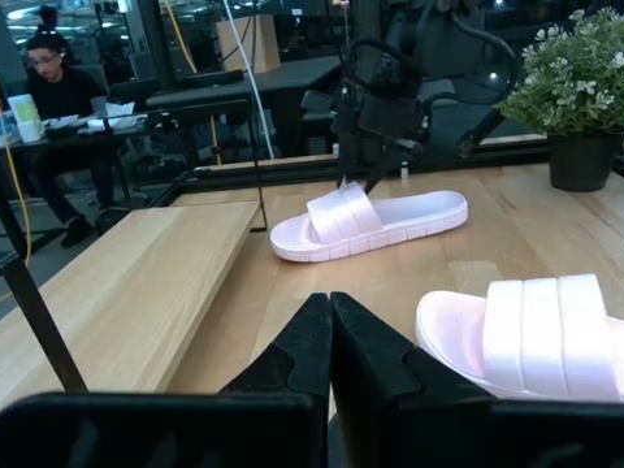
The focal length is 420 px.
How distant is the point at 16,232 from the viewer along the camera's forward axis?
2.67 meters

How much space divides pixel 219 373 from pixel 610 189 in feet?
1.94

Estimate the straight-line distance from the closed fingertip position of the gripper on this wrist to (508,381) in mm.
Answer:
222

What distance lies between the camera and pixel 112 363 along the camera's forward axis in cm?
31.8

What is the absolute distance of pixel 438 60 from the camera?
396 mm

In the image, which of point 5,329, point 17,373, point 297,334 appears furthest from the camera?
point 5,329

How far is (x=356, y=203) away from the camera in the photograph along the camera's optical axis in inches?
20.40

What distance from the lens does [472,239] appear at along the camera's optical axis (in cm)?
52.4

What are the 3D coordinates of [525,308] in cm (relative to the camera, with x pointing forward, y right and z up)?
(30.2, 15.0, -5.3)

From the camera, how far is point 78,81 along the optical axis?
91.22 inches

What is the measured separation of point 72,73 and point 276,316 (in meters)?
2.50

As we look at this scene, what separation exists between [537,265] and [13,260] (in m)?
0.46

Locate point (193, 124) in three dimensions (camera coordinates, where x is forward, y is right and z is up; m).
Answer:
(1.151, -0.330, 0.303)

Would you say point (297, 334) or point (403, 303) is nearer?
point (297, 334)

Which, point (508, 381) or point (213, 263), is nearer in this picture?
point (508, 381)

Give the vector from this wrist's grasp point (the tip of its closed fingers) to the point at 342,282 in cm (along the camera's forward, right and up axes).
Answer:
(36.4, 2.9, -3.4)

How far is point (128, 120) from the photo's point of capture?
81.45 inches

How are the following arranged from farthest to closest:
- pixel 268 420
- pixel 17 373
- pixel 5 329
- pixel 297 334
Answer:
pixel 5 329 → pixel 17 373 → pixel 297 334 → pixel 268 420

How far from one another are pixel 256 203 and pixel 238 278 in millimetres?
120

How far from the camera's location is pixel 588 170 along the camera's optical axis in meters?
0.59

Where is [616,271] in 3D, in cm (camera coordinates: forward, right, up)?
(42.9, 30.2, -3.7)

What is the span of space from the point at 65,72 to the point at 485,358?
106.34 inches

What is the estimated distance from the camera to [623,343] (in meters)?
0.30

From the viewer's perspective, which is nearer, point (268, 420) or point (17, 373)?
point (268, 420)

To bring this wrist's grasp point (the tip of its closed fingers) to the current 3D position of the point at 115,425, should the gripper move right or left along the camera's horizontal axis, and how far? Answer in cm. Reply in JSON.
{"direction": "left", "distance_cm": 2.1}

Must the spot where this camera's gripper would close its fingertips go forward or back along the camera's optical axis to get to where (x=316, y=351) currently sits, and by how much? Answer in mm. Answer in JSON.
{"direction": "back", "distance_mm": 39}

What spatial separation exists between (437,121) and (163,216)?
0.72 meters
